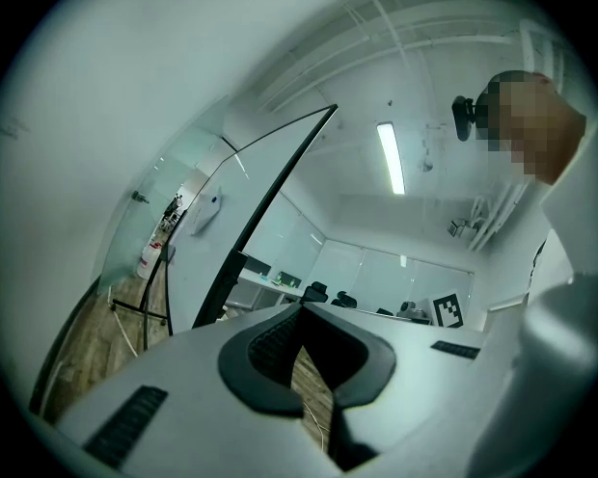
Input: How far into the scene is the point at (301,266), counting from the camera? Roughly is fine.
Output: Its depth is about 333 centimeters.
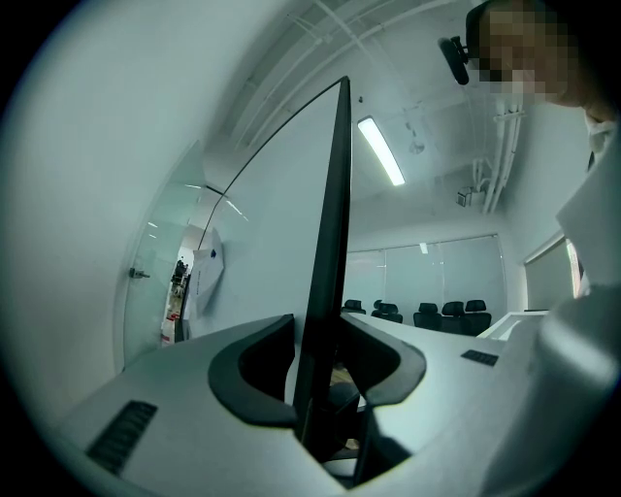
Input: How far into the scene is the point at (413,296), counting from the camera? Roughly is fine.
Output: Its depth is about 231 centimeters.
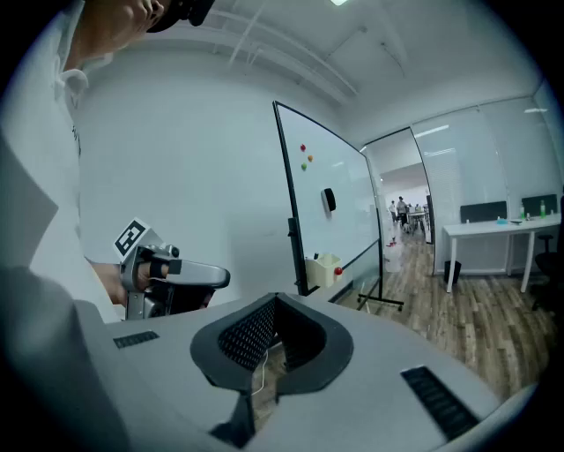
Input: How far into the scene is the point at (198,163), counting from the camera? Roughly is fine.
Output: Its depth is about 85 centimeters.
